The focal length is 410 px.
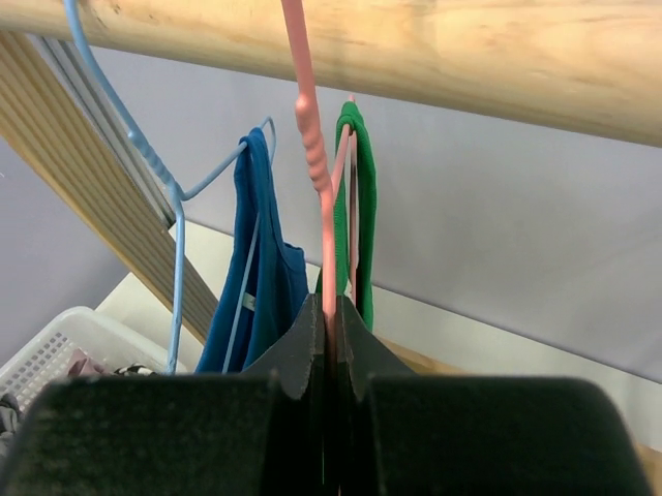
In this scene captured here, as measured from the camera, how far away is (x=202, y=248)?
81.6 centimetres

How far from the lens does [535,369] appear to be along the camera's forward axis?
0.604 meters

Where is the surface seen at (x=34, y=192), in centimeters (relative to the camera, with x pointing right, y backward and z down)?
(-47.1, -62.8, -9.4)

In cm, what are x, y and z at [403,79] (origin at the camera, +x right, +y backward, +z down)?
(1.8, -10.6, -4.6)

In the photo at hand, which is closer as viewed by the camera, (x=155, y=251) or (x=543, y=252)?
(x=155, y=251)

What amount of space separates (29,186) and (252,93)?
399 mm

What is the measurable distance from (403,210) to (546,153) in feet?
0.643

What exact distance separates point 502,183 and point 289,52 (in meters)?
0.380

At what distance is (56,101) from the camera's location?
0.255 meters

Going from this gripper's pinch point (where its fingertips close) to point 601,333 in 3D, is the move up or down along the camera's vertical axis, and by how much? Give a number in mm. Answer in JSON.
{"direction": "down", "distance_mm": 92}

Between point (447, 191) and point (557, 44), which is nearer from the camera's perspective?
point (557, 44)

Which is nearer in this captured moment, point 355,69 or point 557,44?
point 557,44

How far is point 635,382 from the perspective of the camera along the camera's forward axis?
0.572 meters

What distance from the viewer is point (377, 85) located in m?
0.112

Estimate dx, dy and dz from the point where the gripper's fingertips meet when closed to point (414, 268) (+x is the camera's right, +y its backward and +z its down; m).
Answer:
(0.126, -0.486, 0.005)

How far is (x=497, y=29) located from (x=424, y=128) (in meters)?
0.356

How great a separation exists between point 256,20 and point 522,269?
50.0 cm

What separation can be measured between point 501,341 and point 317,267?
1.121 feet

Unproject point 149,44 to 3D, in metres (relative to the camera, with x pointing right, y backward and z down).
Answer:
(-0.064, -0.139, -0.072)

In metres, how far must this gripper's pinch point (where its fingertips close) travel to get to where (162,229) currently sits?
0.278

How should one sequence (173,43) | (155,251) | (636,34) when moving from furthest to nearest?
(155,251) → (173,43) → (636,34)

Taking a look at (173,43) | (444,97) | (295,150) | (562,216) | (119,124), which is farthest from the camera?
(119,124)

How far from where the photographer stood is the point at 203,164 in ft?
2.236

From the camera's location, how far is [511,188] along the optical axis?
0.440m

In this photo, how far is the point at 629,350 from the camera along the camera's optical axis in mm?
556

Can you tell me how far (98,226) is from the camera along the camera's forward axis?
31.3 cm

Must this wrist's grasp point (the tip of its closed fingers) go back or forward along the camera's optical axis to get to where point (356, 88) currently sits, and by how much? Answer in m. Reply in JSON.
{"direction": "back", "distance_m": 0.033}
